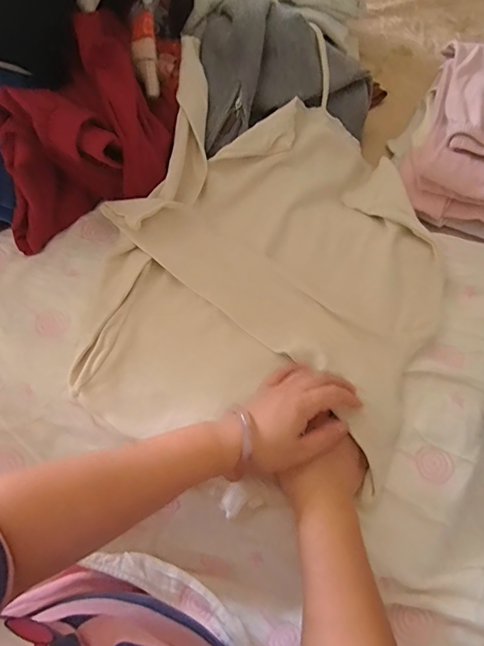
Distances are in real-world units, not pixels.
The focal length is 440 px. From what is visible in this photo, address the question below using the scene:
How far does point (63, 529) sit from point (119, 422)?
14.3 cm

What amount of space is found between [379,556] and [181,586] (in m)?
0.200

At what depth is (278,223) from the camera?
589 mm

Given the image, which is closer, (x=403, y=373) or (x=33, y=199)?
(x=403, y=373)

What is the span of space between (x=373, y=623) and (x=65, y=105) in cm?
58.5

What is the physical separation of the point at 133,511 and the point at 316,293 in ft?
1.046

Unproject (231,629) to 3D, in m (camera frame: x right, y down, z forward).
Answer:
(-0.010, 0.284, 0.402)

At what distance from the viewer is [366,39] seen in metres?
0.862

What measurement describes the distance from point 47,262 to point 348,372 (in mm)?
394

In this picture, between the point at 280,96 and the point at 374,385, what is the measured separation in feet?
1.367

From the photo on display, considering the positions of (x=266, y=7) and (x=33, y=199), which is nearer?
(x=33, y=199)

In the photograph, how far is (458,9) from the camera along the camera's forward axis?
92.3 centimetres

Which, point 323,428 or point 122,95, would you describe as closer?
point 323,428

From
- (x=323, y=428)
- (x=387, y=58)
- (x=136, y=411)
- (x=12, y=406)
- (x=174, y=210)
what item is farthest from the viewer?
(x=387, y=58)

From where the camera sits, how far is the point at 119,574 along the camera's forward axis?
43.4cm

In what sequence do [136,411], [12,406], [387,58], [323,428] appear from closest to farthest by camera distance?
[323,428]
[136,411]
[12,406]
[387,58]

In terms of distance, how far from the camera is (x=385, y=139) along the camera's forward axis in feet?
2.364

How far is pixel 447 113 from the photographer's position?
0.630 meters

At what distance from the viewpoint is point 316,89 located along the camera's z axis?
2.060 feet

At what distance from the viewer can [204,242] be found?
1.879 ft

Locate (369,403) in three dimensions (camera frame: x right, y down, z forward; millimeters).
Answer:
(136, 87, 468)

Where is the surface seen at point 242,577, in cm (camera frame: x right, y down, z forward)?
(0.1, 28.2, 48.2)

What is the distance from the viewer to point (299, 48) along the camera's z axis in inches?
24.39
